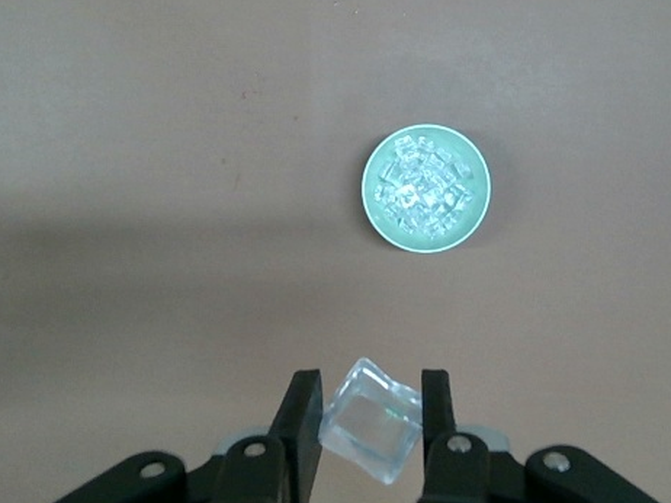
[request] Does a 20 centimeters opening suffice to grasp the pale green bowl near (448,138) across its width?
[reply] Yes.
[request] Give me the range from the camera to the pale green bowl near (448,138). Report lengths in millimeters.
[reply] It's roughly 601 millimeters from the lens.
